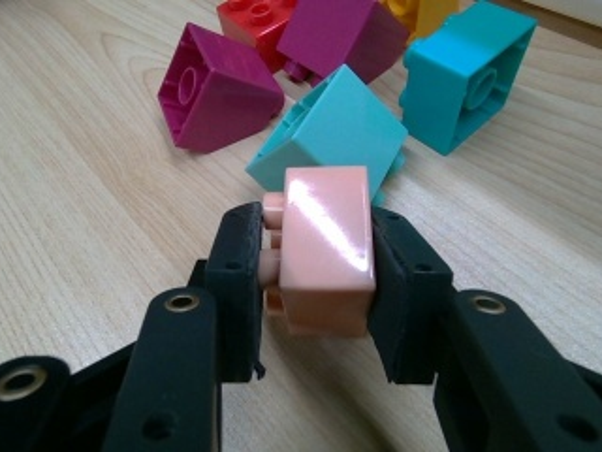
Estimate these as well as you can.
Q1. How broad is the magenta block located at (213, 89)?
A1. 4.4 centimeters

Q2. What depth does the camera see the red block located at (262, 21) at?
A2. 15.5 centimeters

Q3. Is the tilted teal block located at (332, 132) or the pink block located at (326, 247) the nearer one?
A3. the pink block

